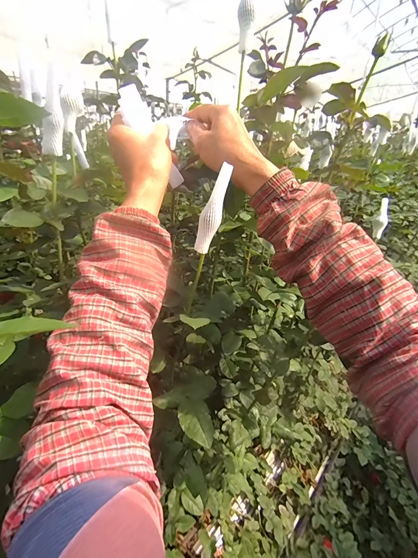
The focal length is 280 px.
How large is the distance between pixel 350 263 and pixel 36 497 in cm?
31.2

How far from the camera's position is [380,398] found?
26.8 cm

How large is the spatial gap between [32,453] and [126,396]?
0.073 meters

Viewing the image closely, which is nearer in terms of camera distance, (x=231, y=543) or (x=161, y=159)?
(x=161, y=159)

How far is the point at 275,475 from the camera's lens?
1073 mm

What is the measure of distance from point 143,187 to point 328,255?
219 millimetres

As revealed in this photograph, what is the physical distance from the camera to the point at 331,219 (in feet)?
0.937

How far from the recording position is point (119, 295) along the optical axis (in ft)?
0.886

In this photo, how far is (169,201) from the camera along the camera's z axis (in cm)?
44.1

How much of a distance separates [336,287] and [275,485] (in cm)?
106.7

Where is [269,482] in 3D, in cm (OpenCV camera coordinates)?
(22.2, 73.4, 105.3)

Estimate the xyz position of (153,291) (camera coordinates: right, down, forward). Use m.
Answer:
(-0.059, 0.012, 0.303)

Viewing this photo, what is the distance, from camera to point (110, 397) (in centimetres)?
23.6

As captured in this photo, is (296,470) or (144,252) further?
(296,470)

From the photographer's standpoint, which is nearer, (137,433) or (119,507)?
(119,507)

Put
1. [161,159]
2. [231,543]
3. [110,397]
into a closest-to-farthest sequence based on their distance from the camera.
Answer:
[110,397] → [161,159] → [231,543]

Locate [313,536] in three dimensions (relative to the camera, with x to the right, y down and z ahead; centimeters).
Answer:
(36.3, 89.2, 101.0)

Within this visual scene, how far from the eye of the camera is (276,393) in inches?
18.49

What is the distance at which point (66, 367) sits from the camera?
0.236 meters

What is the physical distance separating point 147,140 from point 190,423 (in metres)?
0.350

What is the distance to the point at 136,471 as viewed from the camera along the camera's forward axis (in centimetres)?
21.3

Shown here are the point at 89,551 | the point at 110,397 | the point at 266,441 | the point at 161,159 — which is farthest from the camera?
the point at 266,441

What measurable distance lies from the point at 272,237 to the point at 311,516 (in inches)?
44.09
